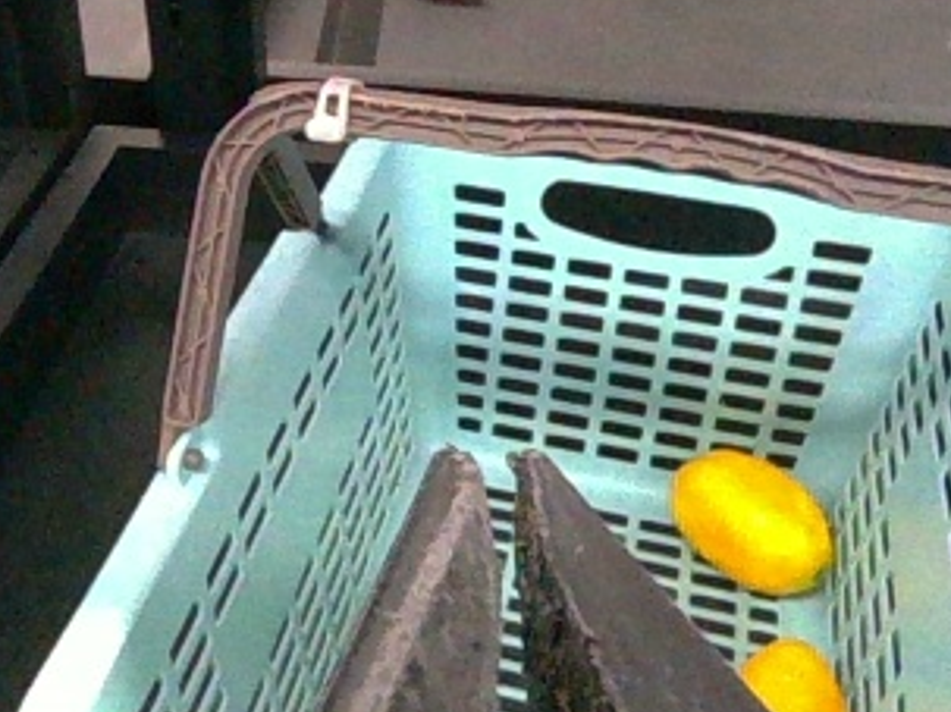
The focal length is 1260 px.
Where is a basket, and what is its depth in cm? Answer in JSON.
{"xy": [466, 308], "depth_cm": 63.6}
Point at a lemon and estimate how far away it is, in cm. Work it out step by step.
Pixel: (745, 512)
Edge pixels: (683, 469), (821, 572)
Size in pixels = √((821 - 683)² + (572 - 469)²) = 172 px
Real size ≈ 7.8 cm
Depth = focal length × real size / size in pixels = 1260 × 7.8 / 172 = 57.1 cm
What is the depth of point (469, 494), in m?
0.09
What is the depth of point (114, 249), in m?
0.85
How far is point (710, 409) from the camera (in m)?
0.63
